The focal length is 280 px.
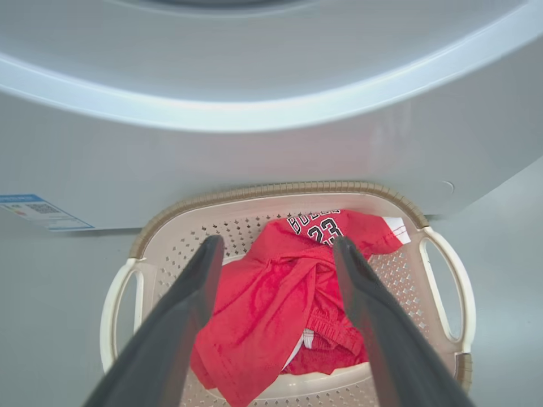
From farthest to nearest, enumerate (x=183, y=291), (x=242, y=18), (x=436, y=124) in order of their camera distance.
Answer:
1. (x=436, y=124)
2. (x=242, y=18)
3. (x=183, y=291)

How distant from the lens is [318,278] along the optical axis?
296mm

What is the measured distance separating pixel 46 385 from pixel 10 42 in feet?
1.263

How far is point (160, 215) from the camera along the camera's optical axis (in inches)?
10.32

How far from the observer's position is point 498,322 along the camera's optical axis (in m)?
0.342

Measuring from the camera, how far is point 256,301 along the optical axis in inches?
10.62

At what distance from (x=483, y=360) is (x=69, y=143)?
508mm

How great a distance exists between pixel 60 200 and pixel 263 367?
0.896 ft

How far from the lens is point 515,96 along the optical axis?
18.6 centimetres

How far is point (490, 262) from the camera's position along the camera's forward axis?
380 millimetres

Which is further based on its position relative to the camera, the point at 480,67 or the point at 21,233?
the point at 21,233

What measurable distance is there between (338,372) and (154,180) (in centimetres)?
28.2

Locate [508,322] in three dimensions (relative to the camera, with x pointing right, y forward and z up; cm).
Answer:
(32.6, 34.1, -16.3)

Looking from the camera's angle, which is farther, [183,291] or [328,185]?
[328,185]

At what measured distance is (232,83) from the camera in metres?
0.194

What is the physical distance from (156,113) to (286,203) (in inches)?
5.89

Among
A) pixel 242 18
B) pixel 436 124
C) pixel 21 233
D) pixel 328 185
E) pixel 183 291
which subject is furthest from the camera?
pixel 21 233

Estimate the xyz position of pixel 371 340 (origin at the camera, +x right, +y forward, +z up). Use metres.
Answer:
(0.026, 0.067, -0.035)

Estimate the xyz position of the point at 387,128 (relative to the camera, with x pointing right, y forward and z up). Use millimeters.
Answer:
(92, 214, 59)

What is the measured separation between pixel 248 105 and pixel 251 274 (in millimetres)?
166

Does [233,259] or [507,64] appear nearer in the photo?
[507,64]

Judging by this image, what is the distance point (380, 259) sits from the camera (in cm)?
31.8

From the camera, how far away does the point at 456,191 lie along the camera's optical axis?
1.076ft
